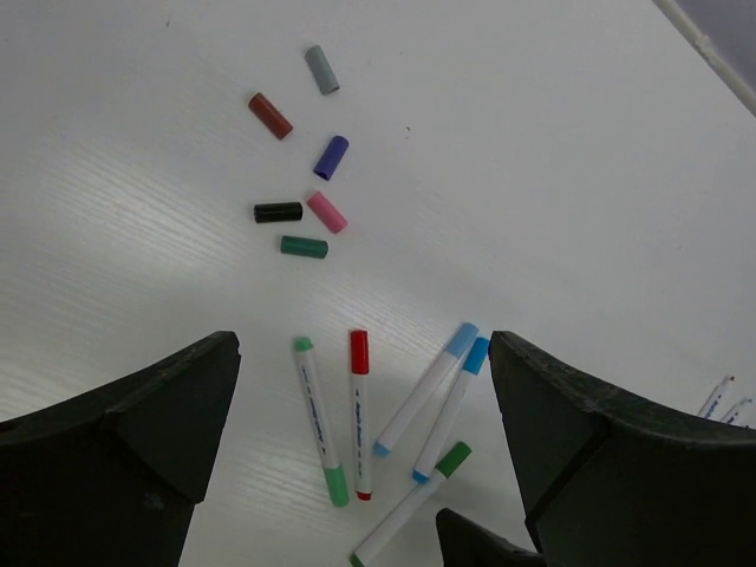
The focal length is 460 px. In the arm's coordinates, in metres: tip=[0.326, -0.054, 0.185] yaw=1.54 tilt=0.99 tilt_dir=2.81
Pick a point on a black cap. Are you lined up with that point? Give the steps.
Black cap: pixel (278, 213)
Spot straight below the gripper: (267, 323)
Offset right in the picture ≈ 0.005 m
Offset up in the picture ≈ 0.072 m
Picture right, in the arm's axes = (cos(yaw), sin(yaw)) = (cos(1.54), sin(1.54)) = (0.031, 1.000)
Picture up, in the arm's axes = (-sin(yaw), cos(yaw)) = (-1.000, 0.031)
Move = offset right × picture right + offset up × picture up = 0.005 × (0.031, 1.000) + 0.072 × (-1.000, 0.031) = (-0.072, 0.007) m
New position = tip + move = (0.326, -0.054) + (-0.072, 0.007) = (0.254, -0.047) m
Distance to move = √((-0.072)² + 0.007²) = 0.072 m
Lined up (within 0.02 m)? 0.072 ≥ 0.02, so no
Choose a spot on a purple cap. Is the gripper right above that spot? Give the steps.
Purple cap: pixel (332, 157)
Spot straight below the gripper: (267, 323)
Offset right in the picture ≈ 0.042 m
Offset up in the picture ≈ 0.112 m
Picture right, in the arm's axes = (cos(yaw), sin(yaw)) = (cos(1.54), sin(1.54)) = (0.031, 1.000)
Picture up, in the arm's axes = (-sin(yaw), cos(yaw)) = (-1.000, 0.031)
Move = offset right × picture right + offset up × picture up = 0.042 × (0.031, 1.000) + 0.112 × (-1.000, 0.031) = (-0.111, 0.045) m
New position = tip + move = (0.326, -0.054) + (-0.111, 0.045) = (0.215, -0.009) m
Distance to move = √((-0.111)² + 0.045²) = 0.120 m
Lined up (within 0.02 m)? 0.120 ≥ 0.02, so no
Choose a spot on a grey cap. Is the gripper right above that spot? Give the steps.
Grey cap: pixel (321, 70)
Spot straight below the gripper: (267, 323)
Offset right in the picture ≈ 0.033 m
Offset up in the picture ≈ 0.171 m
Picture right, in the arm's axes = (cos(yaw), sin(yaw)) = (cos(1.54), sin(1.54)) = (0.031, 1.000)
Picture up, in the arm's axes = (-sin(yaw), cos(yaw)) = (-1.000, 0.031)
Move = offset right × picture right + offset up × picture up = 0.033 × (0.031, 1.000) + 0.171 × (-1.000, 0.031) = (-0.170, 0.038) m
New position = tip + move = (0.326, -0.054) + (-0.170, 0.038) = (0.156, -0.016) m
Distance to move = √((-0.170)² + 0.038²) = 0.174 m
Lined up (within 0.02 m)? 0.174 ≥ 0.02, so no
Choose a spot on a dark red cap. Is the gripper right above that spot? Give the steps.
Dark red cap: pixel (269, 116)
Spot straight below the gripper: (267, 323)
Offset right in the picture ≈ -0.001 m
Offset up in the picture ≈ 0.135 m
Picture right, in the arm's axes = (cos(yaw), sin(yaw)) = (cos(1.54), sin(1.54)) = (0.031, 1.000)
Picture up, in the arm's axes = (-sin(yaw), cos(yaw)) = (-1.000, 0.031)
Move = offset right × picture right + offset up × picture up = -0.001 × (0.031, 1.000) + 0.135 × (-1.000, 0.031) = (-0.135, 0.003) m
New position = tip + move = (0.326, -0.054) + (-0.135, 0.003) = (0.191, -0.051) m
Distance to move = √((-0.135)² + 0.003²) = 0.135 m
Lined up (within 0.02 m)? 0.135 ≥ 0.02, so no
